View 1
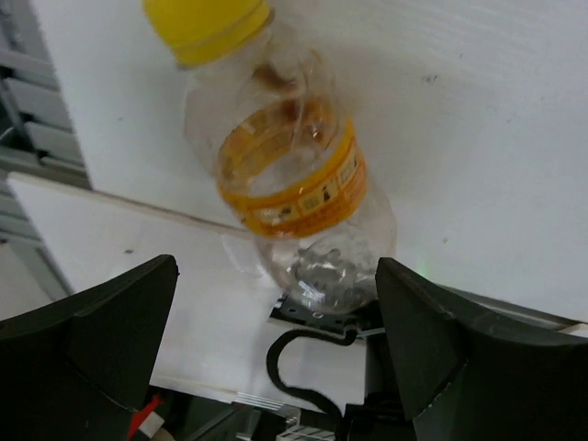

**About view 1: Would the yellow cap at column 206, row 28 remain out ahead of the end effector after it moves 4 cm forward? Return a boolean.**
false

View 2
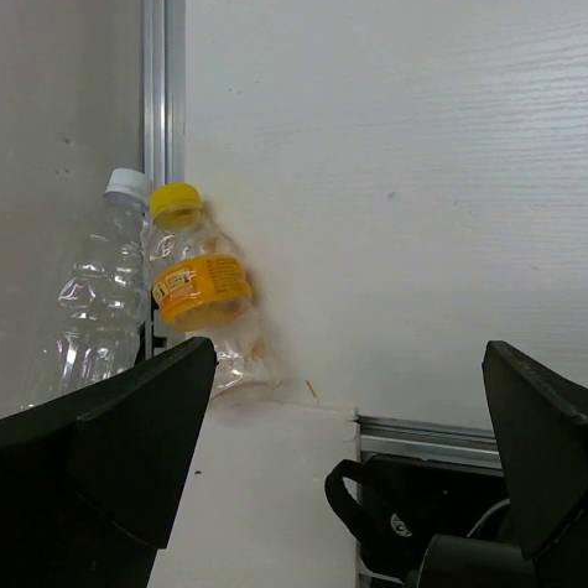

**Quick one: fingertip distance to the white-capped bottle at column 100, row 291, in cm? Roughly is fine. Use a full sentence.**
Measured from the fingertips, the white-capped bottle at column 100, row 291 is 31 cm away.

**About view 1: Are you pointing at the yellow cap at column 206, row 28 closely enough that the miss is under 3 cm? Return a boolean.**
false

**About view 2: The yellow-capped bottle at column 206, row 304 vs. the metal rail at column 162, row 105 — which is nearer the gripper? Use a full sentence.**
Among the yellow-capped bottle at column 206, row 304 and the metal rail at column 162, row 105, the end effector's fingertips are closer to the yellow-capped bottle.

